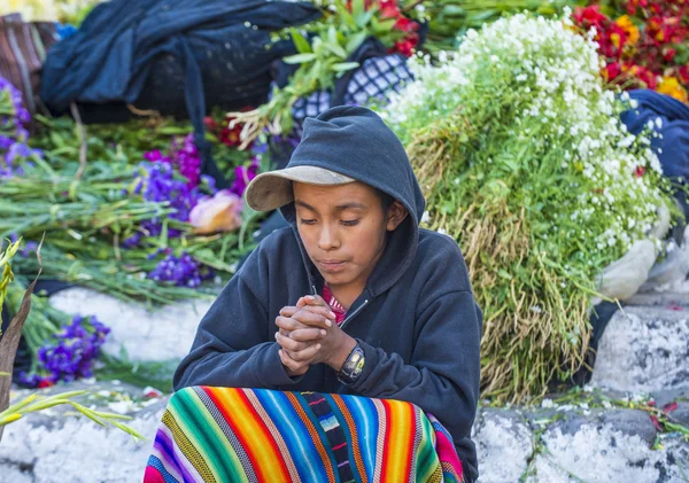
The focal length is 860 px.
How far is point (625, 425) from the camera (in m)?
2.766
